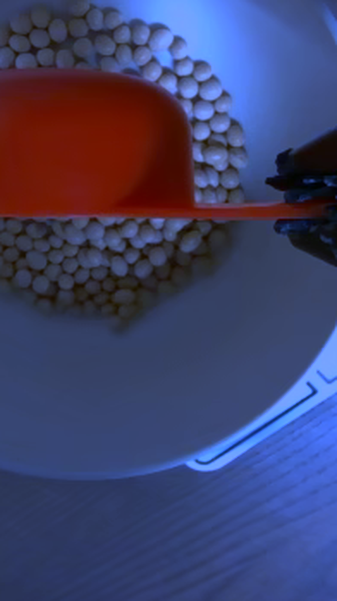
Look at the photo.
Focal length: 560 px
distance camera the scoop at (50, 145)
3.9 in

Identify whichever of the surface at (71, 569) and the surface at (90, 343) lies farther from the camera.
the surface at (71, 569)

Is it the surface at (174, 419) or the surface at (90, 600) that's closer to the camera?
the surface at (174, 419)

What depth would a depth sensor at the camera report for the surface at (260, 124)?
7.0 in

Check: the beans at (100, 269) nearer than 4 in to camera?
no

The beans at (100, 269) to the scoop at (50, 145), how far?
4.4 in

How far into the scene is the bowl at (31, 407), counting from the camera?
7.4 in

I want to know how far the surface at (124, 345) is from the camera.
8.2 in

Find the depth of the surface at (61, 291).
8.4 in

